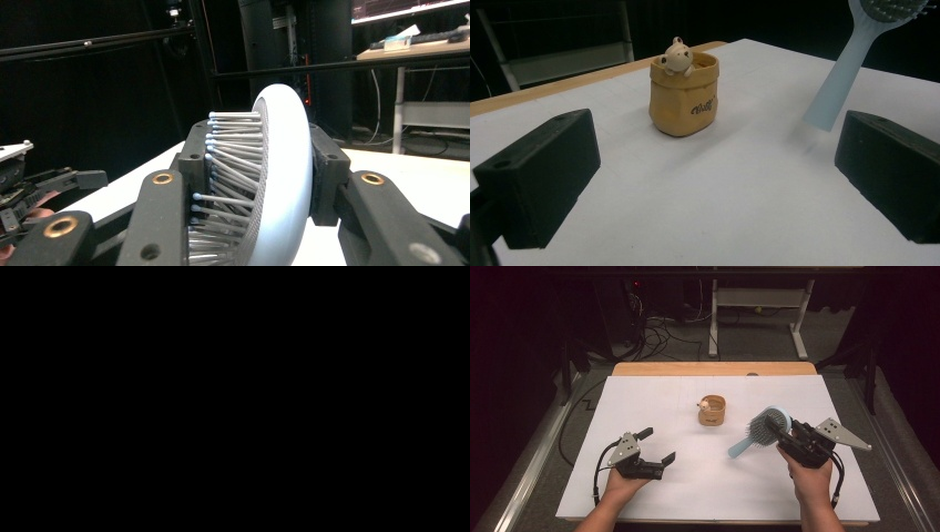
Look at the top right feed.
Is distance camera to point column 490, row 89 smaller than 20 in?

No.

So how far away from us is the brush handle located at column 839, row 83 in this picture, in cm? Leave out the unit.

23

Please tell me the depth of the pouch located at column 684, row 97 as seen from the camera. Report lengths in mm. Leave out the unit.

252

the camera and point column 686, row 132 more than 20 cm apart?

Yes.

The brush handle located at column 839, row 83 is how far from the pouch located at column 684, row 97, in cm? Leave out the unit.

15

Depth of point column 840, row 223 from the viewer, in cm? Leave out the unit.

19

